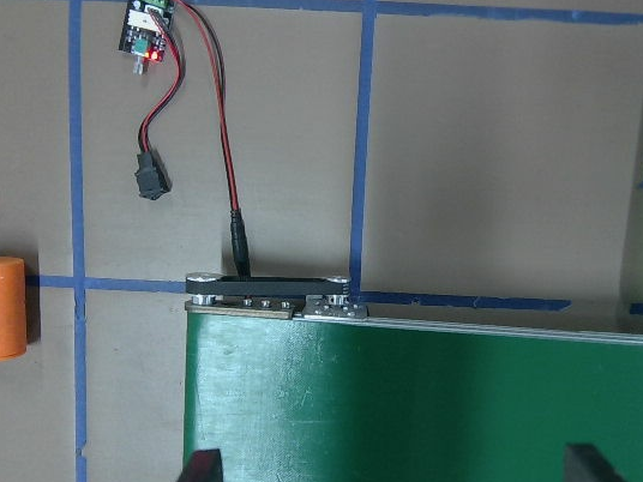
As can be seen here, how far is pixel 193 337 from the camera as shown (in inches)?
16.30

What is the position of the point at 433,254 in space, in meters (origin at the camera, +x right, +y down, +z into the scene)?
(0.097, 0.012, 0.481)

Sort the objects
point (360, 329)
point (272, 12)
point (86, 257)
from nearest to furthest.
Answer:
point (360, 329), point (272, 12), point (86, 257)

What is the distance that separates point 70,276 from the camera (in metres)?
0.507

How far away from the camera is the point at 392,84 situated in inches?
18.26

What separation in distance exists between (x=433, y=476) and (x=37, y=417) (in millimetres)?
365

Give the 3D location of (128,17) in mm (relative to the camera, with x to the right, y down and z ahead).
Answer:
(-154, -179, 463)

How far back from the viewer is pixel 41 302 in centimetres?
51.3

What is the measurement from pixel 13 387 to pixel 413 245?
388 mm

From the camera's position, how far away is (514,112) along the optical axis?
46.0 cm

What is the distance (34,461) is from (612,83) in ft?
2.018

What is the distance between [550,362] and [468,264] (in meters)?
0.113

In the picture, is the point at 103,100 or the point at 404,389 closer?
the point at 404,389

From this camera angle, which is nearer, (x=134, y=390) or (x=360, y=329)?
(x=360, y=329)

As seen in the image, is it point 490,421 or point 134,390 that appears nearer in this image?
point 490,421

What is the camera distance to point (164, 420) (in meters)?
0.517

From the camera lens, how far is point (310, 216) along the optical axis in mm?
483

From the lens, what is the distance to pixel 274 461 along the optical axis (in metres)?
0.421

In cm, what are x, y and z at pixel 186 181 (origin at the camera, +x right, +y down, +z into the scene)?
(-11.5, -5.0, 48.7)

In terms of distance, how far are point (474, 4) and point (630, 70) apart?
13.9 centimetres

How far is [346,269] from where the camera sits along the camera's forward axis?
0.487m

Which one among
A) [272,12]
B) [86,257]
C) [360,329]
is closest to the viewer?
[360,329]

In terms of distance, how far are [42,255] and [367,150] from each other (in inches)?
11.81
